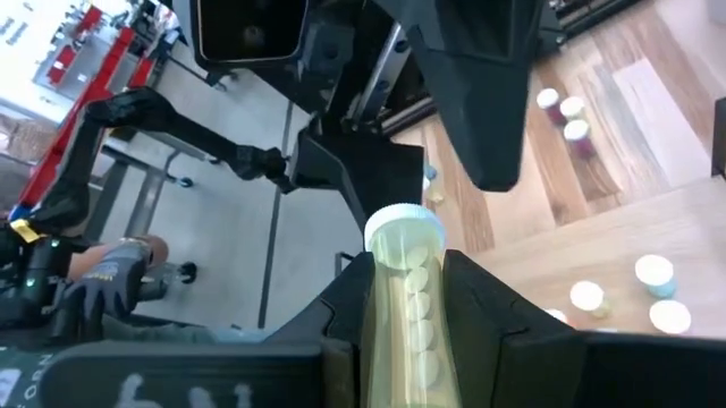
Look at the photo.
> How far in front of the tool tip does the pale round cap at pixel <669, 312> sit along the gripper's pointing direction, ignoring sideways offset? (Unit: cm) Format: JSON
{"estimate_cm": 16.2}
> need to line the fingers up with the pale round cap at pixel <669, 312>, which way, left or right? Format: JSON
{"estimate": "right"}
